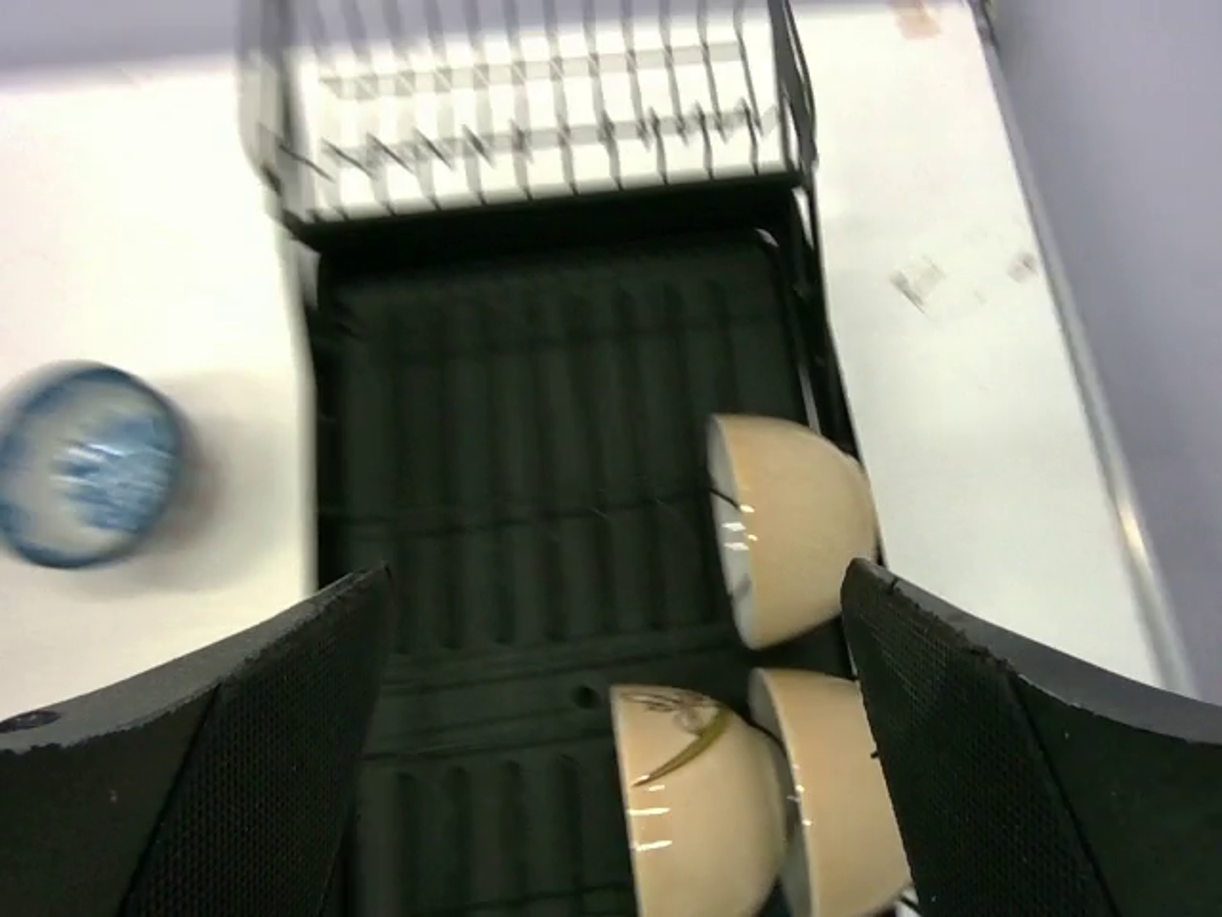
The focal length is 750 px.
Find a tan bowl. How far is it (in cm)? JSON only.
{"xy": [791, 497], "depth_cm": 32.9}
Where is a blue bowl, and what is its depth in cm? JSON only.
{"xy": [90, 440], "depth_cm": 46.6}
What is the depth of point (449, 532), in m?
0.452
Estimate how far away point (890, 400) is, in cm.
49.8
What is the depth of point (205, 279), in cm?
54.4
